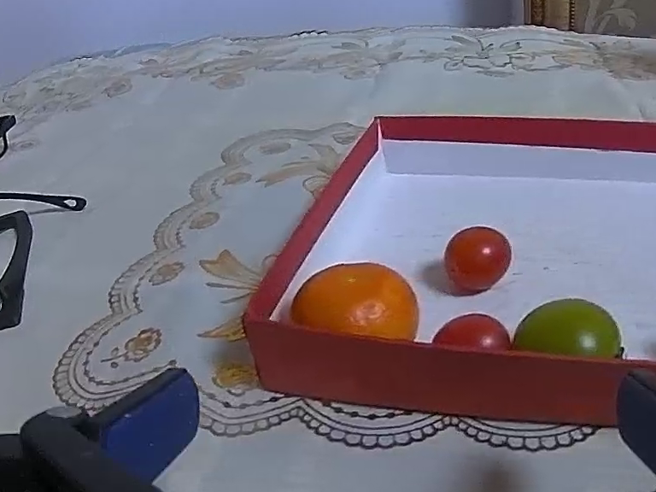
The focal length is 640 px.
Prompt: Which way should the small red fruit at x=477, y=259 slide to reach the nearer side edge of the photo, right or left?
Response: right

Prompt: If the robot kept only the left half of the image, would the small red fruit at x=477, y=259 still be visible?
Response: no

